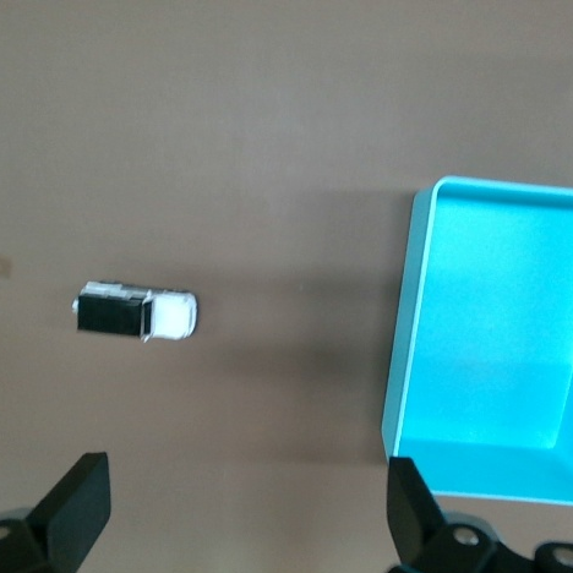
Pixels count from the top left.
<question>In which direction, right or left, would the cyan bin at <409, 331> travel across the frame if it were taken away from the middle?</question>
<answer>right</answer>
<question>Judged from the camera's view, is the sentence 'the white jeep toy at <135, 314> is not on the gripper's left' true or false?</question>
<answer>false</answer>
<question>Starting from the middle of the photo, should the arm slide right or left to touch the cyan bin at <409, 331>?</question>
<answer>right</answer>
